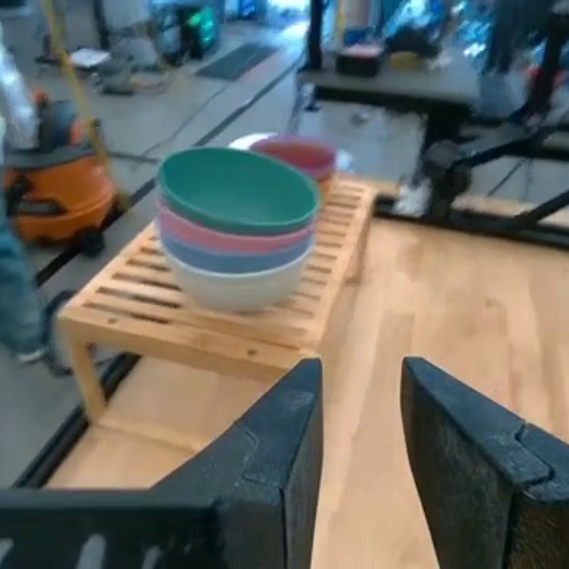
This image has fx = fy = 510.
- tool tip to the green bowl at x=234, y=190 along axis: 42.8 centimeters
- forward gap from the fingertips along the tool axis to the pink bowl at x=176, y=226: 32.5 centimeters
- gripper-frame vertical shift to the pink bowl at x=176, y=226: down 4.2 centimeters
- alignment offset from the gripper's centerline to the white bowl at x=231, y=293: left 9.2 centimeters and down 10.4 centimeters
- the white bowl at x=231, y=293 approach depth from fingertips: 33.2 centimeters
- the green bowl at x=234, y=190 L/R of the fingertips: left
